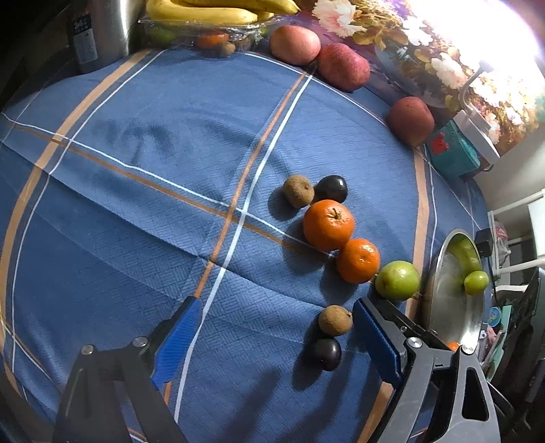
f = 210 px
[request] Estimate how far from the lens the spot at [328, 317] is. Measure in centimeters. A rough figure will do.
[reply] 15 centimeters
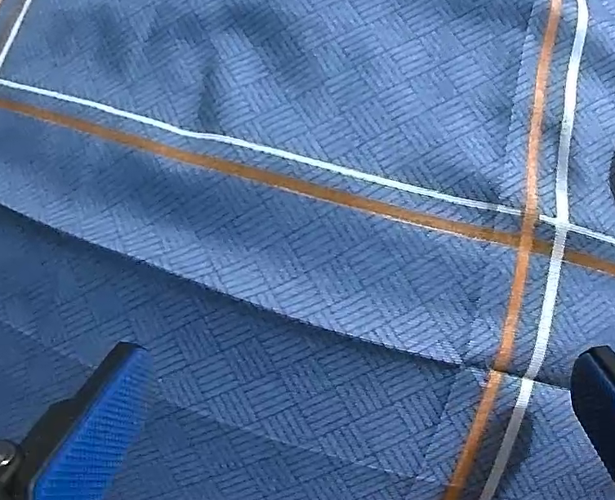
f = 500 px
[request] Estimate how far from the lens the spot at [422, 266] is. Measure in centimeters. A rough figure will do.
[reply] 13 centimeters
